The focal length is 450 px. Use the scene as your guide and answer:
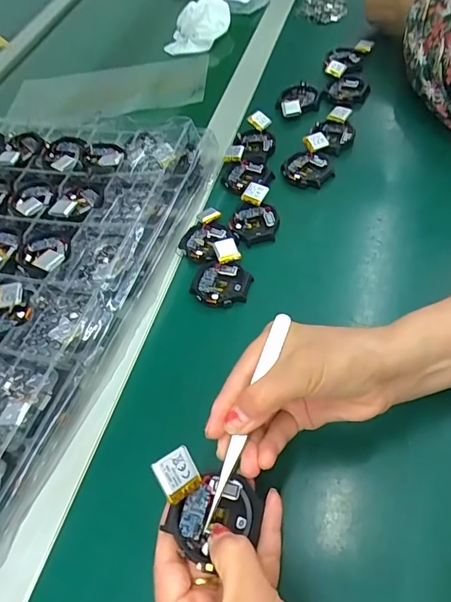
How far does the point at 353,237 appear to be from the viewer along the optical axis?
1.412 feet

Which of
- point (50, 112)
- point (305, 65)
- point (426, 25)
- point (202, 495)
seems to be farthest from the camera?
point (50, 112)

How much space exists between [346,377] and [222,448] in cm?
8.2

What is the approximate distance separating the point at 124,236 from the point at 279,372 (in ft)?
0.791

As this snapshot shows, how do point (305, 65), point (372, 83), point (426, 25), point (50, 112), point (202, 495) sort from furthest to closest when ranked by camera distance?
1. point (50, 112)
2. point (305, 65)
3. point (372, 83)
4. point (426, 25)
5. point (202, 495)

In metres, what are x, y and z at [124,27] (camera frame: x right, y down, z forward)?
(-0.245, -0.668, 1.145)

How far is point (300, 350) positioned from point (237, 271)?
17.3cm

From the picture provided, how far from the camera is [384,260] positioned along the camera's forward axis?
0.405 meters

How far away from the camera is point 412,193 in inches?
19.43

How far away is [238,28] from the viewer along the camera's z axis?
715 mm

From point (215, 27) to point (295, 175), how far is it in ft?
1.131

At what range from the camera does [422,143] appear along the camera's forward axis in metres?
0.494

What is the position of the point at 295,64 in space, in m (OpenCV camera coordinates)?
(0.098, -0.327, 0.633)

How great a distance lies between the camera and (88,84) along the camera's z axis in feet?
2.207

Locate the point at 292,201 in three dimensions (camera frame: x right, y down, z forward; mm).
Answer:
(69, -102, 463)

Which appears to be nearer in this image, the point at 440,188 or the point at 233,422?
the point at 233,422

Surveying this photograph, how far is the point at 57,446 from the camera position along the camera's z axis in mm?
341

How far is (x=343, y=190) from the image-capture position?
474 mm

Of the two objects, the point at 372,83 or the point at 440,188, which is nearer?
the point at 440,188

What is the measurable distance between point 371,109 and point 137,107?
1.039ft

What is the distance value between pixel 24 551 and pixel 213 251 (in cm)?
28.0

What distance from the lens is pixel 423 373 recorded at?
26.7 centimetres

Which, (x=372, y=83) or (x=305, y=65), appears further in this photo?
(x=305, y=65)
